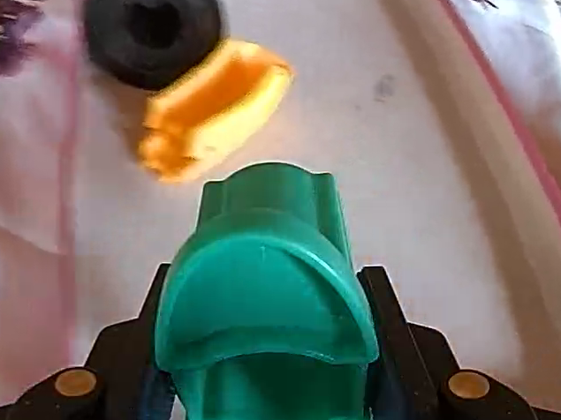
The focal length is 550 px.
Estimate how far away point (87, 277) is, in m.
0.172
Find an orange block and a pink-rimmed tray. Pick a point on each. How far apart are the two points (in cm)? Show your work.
Orange block: at (216, 108), depth ~ 20.3 cm
Pink-rimmed tray: at (428, 109), depth ~ 26.4 cm
Difference in the image plane ~ 9.9 cm
Depth difference = 26.4 - 20.3 = 6.1 cm
Straight-line distance = sqrt(difference in the image plane**2 + depth difference**2) = sqrt(9.9**2 + 6.1**2) = 11.6 cm
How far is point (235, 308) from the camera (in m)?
0.085
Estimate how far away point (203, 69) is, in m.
0.206
